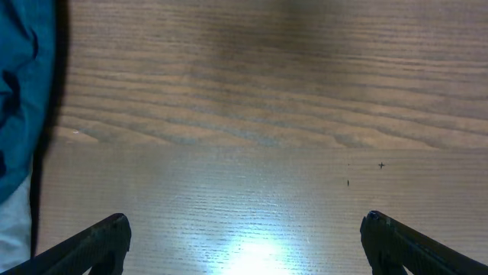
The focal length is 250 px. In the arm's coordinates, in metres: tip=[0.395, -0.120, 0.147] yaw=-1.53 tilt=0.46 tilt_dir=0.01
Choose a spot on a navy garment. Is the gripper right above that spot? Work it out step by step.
Navy garment: at (27, 30)
Going straight down, the gripper lands at: (242, 172)
Offset right in the picture ~ -0.196 m
Offset up in the picture ~ 0.130 m
Picture right, in the arm's axes = (cos(yaw), sin(yaw)) = (cos(-1.53), sin(-1.53)) = (0.041, -0.999)
Picture up, in the arm's axes = (-sin(yaw), cos(yaw)) = (0.999, 0.041)
Move = offset right * picture right + offset up * picture up = -0.196 * (0.041, -0.999) + 0.130 * (0.999, 0.041) = (0.122, 0.201) m
New position = tip + move = (0.395, -0.120) + (0.122, 0.201) = (0.517, 0.081) m
Distance to move = sqrt(0.122**2 + 0.201**2) = 0.235 m
Lined up (within 0.02 m)? 0.235 >= 0.02, so no
